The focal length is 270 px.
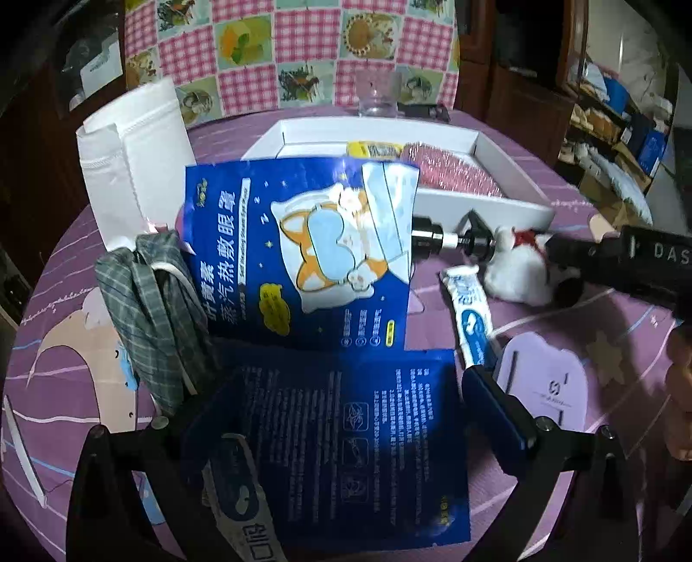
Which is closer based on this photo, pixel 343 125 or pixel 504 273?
pixel 504 273

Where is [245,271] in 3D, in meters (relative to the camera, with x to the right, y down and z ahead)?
(-0.054, -0.009, 0.126)

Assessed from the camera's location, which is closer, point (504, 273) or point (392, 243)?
point (392, 243)

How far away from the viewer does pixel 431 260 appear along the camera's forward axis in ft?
0.580

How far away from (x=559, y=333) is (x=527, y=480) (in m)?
0.136

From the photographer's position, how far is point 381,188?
0.372 ft

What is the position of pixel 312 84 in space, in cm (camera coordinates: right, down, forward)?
(-8.3, -43.4, 43.5)

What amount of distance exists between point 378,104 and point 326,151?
0.189m

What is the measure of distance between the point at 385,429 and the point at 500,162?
0.938ft

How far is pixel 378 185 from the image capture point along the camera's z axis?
11.3 cm

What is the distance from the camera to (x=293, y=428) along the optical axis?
106mm

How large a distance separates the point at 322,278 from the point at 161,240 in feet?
0.267

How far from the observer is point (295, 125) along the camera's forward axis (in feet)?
0.958

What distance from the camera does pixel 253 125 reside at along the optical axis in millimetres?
408

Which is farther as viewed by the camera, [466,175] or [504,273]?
[466,175]

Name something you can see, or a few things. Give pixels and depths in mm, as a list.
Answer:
- yellow packet [374, 151]: 242 mm

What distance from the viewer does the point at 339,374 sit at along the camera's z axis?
4.91 inches

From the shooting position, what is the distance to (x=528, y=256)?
0.140 metres
